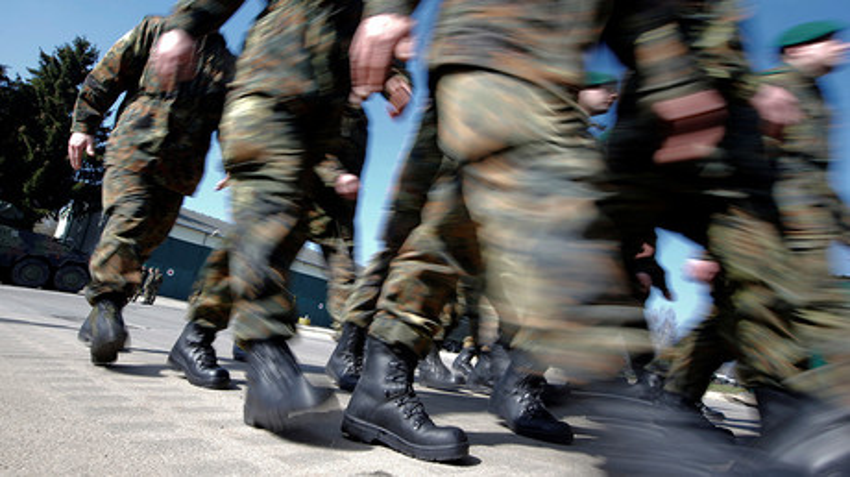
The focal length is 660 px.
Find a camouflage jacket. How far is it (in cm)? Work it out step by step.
Pixel: (154, 110)
Endpoints: (126, 34), (191, 193)
Size in pixels = √((191 − 126)² + (193 − 34)²) = 172 px
True size ≈ 68.3 cm
Distance from the camera = focal length × true size ÷ size in pixels = 660 × 68.3 ÷ 172 = 262.1 cm
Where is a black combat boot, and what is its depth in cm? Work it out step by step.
Pixel: (398, 409)
Endpoints: (364, 365), (442, 461)
Size in pixels = √((442 − 364)² + (461 − 365)²) = 124 px
True size ≈ 32.0 cm
Distance from the camera = focal length × true size ÷ size in pixels = 660 × 32.0 ÷ 124 = 170.3 cm
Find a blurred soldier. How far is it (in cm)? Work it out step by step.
Pixel: (143, 161)
Endpoints: (98, 361), (161, 21)
Size in pixels = √((161 − 98)² + (361 − 21)²) = 346 px
True size ≈ 134.0 cm
Distance from the camera = focal length × true size ÷ size in pixels = 660 × 134.0 ÷ 346 = 255.6 cm
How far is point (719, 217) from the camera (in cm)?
190.4
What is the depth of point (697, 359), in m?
2.68
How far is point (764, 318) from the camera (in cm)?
178.9
